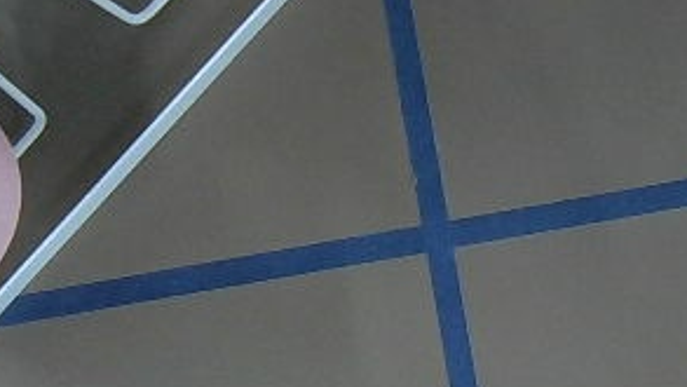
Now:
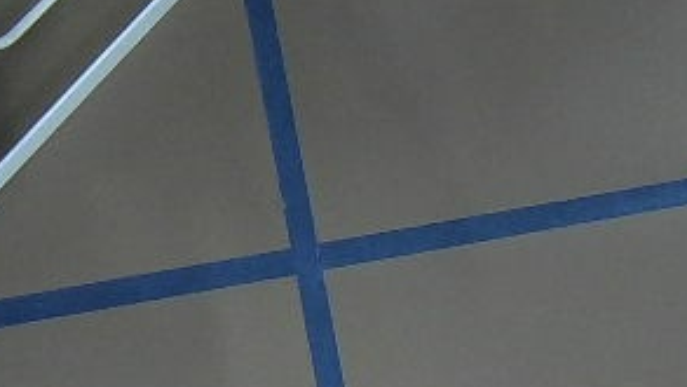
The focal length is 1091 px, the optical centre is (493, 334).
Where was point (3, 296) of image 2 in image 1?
[139, 272]
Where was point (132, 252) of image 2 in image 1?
[265, 228]
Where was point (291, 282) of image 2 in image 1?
[422, 260]
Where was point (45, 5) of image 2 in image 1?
out of view
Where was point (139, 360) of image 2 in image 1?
[271, 336]
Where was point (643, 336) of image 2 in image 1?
out of view
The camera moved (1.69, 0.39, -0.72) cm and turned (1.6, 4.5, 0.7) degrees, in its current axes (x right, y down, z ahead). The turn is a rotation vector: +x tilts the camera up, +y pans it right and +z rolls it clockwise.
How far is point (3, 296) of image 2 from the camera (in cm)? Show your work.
In image 1: (139, 272)
Lens distortion: small
With the camera's turn undone = (139, 272) rotated by (-1.6, -4.5, -0.7) degrees = (42, 306)
Parallax in x = 42 − 3 = 39 px
Pixels from centre = 42 − 493 = -451 px
Depth = (focal length × move right − pixels from centre × move ahead) / parallax = (1091 × 1.69 − (-451) × (-0.72)) / 39 = (1843.79 − 324.72) / 39 = 1519.07 / 39 = 39.0 cm
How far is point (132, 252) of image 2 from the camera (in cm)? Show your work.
In image 1: (265, 228)
Lens distortion: small
With the camera's turn undone = (265, 228) rotated by (-1.6, -4.5, -0.7) degrees = (173, 260)
Parallax in x = 173 − 132 = 41 px
Pixels from centre = 173 − 493 = -320 px
Depth = (focal length × move right − pixels from centre × move ahead) / parallax = (1091 × 1.69 − (-320) × (-0.72)) / 41 = (1843.79 − 230.4) / 41 = 1613.39 / 41 = 39.4 cm
